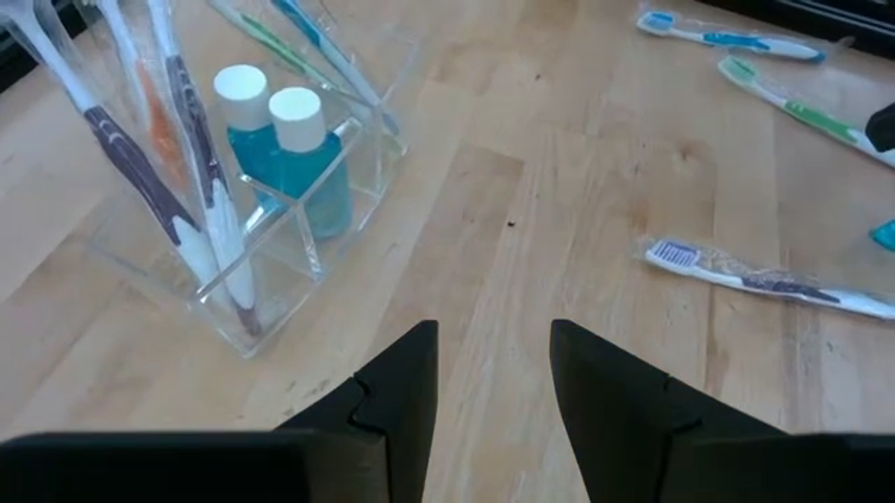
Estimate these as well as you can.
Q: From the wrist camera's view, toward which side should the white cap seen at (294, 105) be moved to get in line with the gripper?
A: Right.
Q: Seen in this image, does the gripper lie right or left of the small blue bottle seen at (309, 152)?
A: Right.
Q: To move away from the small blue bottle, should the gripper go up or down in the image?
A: Down.
